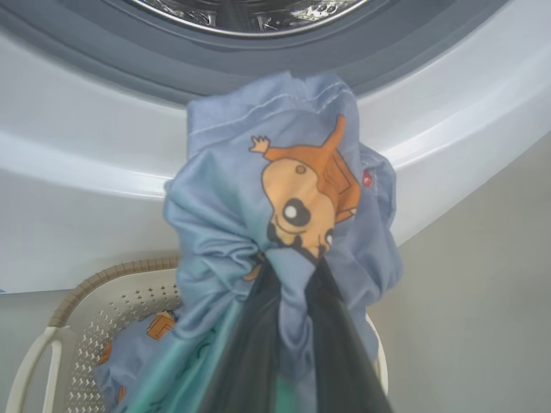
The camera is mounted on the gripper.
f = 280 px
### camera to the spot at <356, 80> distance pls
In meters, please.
0.187 meters

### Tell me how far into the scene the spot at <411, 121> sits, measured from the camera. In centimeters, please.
20.8 centimeters

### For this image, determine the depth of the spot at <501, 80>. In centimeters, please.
17.9 centimeters

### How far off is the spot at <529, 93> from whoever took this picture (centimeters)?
18.2 centimeters

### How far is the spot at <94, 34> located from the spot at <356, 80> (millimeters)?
154 millimeters

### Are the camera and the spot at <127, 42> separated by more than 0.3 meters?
No

